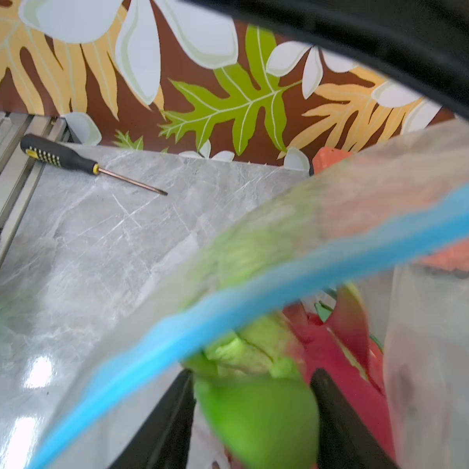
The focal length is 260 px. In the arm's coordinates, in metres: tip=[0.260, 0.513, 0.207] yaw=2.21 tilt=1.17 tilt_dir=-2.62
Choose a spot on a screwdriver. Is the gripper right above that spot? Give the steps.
Screwdriver: pixel (38, 147)
Going straight down, the gripper lands at: (197, 434)
Gap right in the image ~ -0.249 m
Gap up in the image ~ 0.279 m
Image right, in the arm's axes = (cos(yaw), sin(yaw)) = (cos(2.21), sin(2.21)) = (-0.597, 0.803)
Image up, in the arm's axes = (-sin(yaw), cos(yaw)) = (-0.803, -0.597)
Move = gap right * image right + gap up * image up = -0.249 * (-0.597, 0.803) + 0.279 * (-0.803, -0.597) = (-0.075, -0.367) m
Target = tip + move = (0.260, 0.513) + (-0.075, -0.367) = (0.185, 0.146) m
Distance to move = sqrt((-0.075)**2 + (-0.367)**2) = 0.375 m
Lined up (within 0.02 m)? 0.375 >= 0.02, so no
